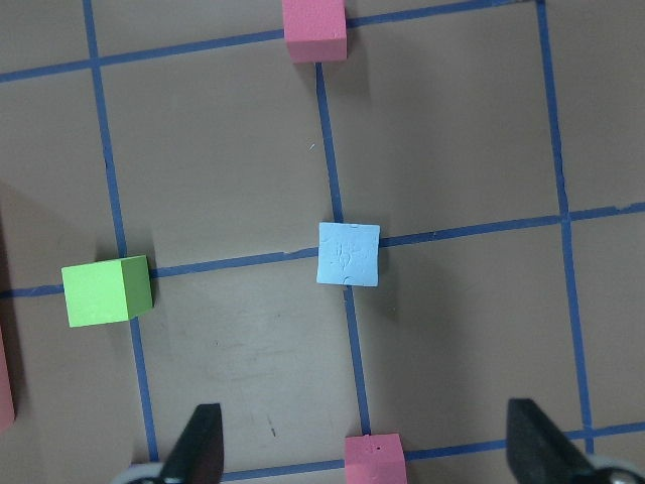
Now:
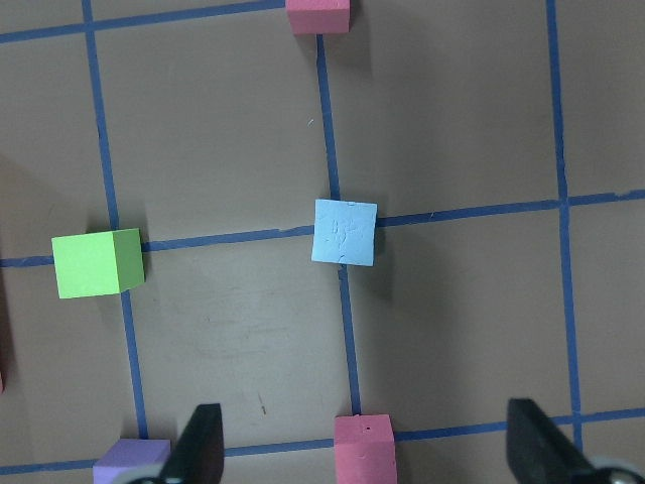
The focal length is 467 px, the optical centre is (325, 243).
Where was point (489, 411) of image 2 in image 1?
[499, 428]
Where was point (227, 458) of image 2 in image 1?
[238, 482]
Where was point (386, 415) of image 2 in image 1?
[396, 434]
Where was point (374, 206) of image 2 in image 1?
[377, 227]
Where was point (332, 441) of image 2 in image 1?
[342, 462]
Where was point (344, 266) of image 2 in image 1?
[349, 287]
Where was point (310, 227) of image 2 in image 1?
[315, 249]
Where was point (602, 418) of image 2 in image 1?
[613, 432]
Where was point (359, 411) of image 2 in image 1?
[368, 431]
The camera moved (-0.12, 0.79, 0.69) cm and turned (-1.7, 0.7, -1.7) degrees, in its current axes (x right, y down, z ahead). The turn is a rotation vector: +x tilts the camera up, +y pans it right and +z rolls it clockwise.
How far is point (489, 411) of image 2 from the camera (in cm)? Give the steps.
In image 1: (499, 428)
Lens distortion: small
Corrected for the turn = (499, 428) rotated by (1.7, -0.7, 1.7) degrees = (485, 416)
Shift in y = 416 - 411 = 5 px, too small to triangulate
Estimated depth ≈ 50.6 cm
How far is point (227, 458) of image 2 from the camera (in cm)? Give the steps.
In image 1: (238, 482)
Lens distortion: small
Corrected for the turn = (238, 482) rotated by (1.7, -0.7, 1.7) degrees = (227, 463)
Shift in y = 463 - 458 = 5 px, too small to triangulate
Estimated depth ≈ 51.8 cm
